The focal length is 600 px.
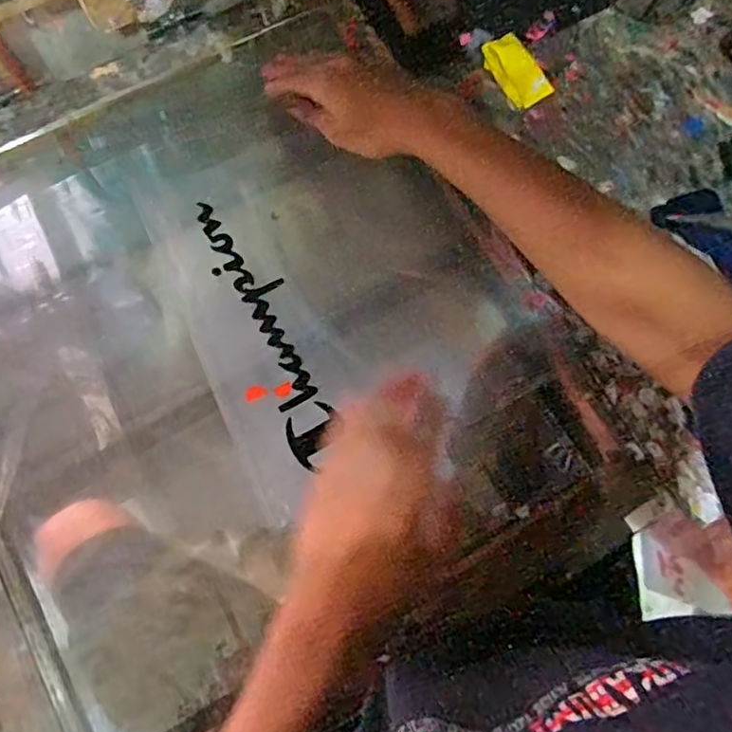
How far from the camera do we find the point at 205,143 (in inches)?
21.10

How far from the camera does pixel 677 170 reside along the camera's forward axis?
583 millimetres

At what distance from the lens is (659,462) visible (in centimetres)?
53.1

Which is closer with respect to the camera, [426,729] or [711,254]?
[426,729]

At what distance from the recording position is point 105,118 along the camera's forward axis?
534 millimetres

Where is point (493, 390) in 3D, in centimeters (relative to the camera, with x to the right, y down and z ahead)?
(10.9, 1.9, 53.6)

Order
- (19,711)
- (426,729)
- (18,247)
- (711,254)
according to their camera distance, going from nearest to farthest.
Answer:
(426,729), (19,711), (18,247), (711,254)

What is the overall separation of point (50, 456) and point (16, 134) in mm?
300

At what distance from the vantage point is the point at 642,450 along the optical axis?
1.745 ft

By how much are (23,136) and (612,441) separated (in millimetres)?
595

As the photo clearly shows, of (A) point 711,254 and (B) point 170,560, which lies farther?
(A) point 711,254

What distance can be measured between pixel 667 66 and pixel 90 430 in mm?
649

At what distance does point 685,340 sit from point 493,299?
0.186 meters

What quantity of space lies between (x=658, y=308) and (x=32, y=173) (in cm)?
52.0

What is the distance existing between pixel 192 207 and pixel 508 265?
11.39 inches

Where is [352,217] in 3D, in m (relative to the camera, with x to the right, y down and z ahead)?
(-0.013, -0.137, 0.544)

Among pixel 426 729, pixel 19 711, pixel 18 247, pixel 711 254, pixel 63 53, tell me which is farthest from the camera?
pixel 63 53

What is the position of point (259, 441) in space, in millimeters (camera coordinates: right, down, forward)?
(-87, 60, 487)

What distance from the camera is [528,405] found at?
53.1 centimetres

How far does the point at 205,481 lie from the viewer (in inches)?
19.71

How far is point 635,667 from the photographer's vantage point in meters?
0.320

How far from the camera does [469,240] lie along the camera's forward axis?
0.541m

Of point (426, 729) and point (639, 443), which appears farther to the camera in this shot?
point (639, 443)
